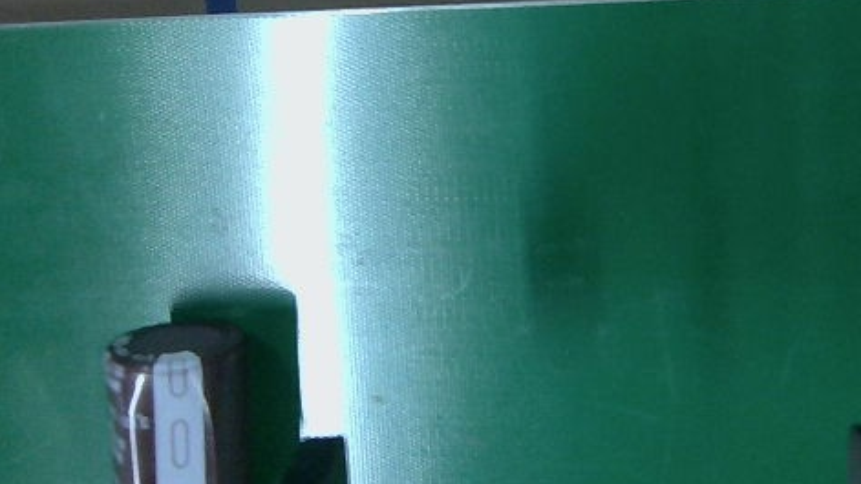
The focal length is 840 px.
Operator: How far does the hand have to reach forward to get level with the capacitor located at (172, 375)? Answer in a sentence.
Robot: The remaining forward travel before the fingers are even with the capacitor is 3.3 cm.
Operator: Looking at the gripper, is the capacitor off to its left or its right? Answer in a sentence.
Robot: To reach the capacitor, the hand has to go left.
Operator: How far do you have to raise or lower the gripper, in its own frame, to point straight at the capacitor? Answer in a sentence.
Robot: Viewed through the wrist-mounted camera, the capacitor is displaced vertically from the gripper's boresight by 0.2 cm up.
